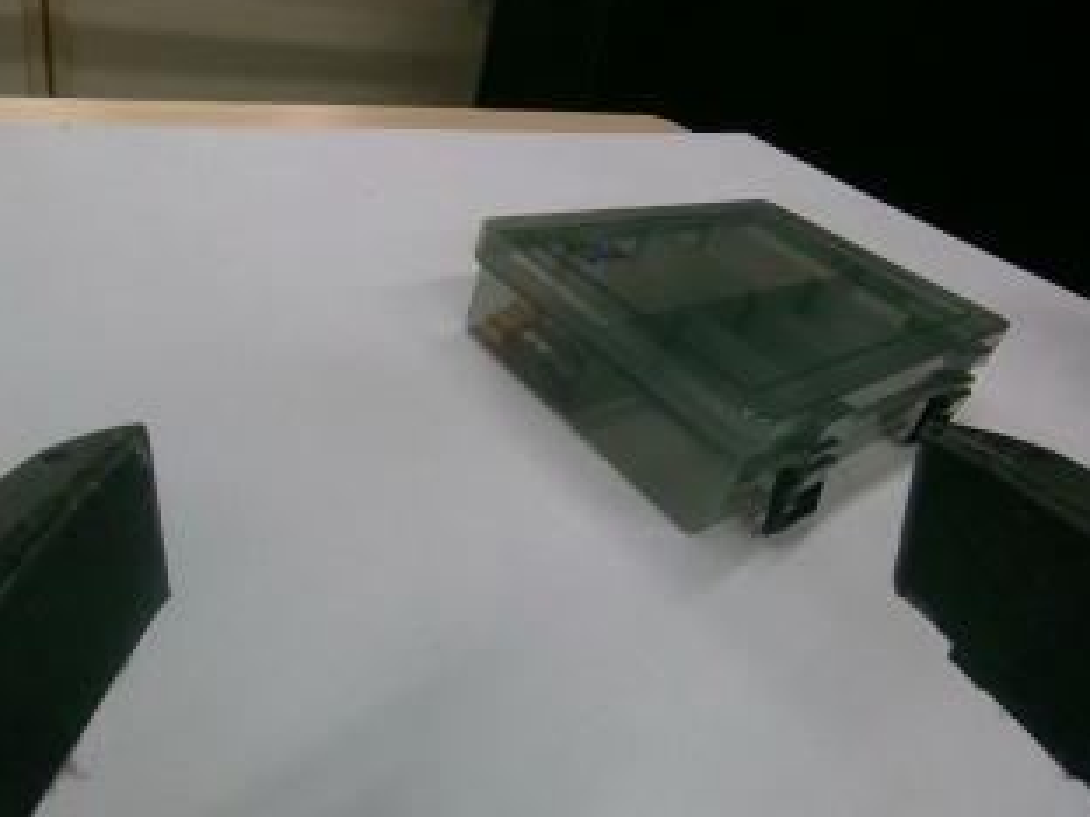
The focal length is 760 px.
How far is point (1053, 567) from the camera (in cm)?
7.1
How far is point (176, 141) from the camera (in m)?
0.393
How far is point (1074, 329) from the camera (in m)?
0.495
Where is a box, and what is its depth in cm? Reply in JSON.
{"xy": [735, 347], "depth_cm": 25.6}
